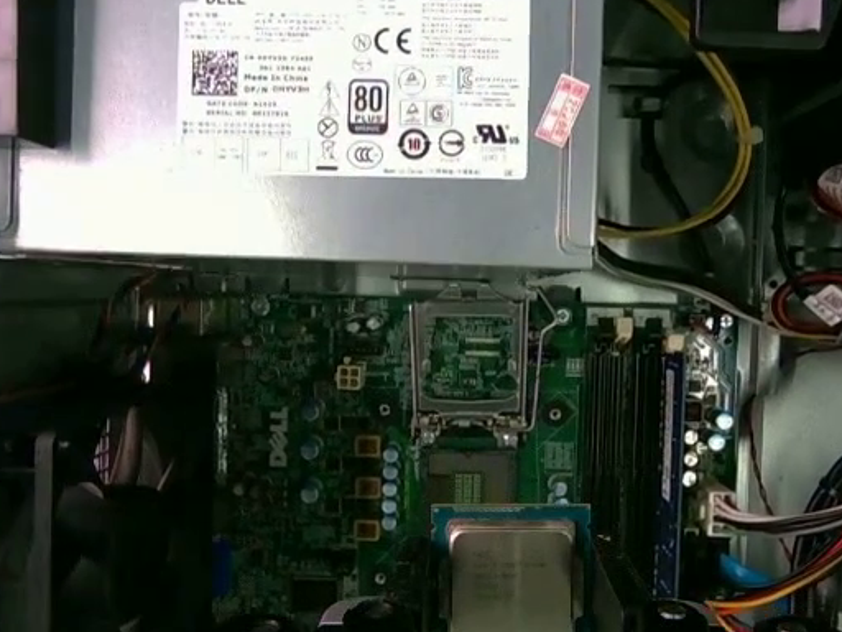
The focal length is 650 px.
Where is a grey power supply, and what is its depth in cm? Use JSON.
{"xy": [323, 83], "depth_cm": 14.2}
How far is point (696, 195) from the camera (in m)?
0.295
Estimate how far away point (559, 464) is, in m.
0.286
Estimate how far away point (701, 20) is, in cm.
14.6
